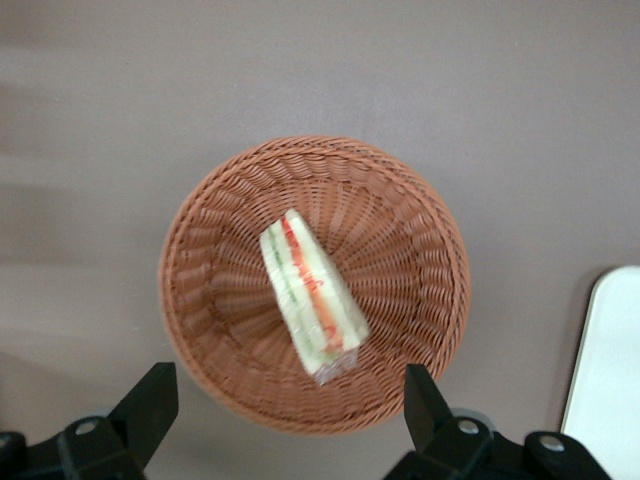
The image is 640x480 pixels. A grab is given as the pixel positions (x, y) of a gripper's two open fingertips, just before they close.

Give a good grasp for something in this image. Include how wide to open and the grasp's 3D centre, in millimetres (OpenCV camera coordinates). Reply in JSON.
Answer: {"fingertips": [[271, 333], [363, 290]], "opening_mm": 85, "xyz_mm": [-5, 56, 322]}

